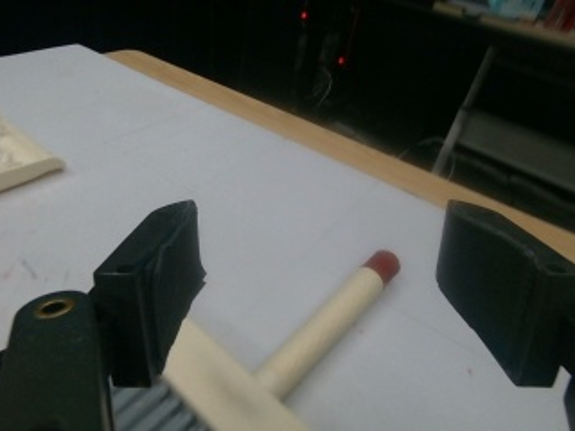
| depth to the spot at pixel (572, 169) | 144 cm |
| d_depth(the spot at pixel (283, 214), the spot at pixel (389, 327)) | 8 cm |
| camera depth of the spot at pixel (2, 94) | 44 cm |
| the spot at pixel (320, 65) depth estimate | 189 cm |
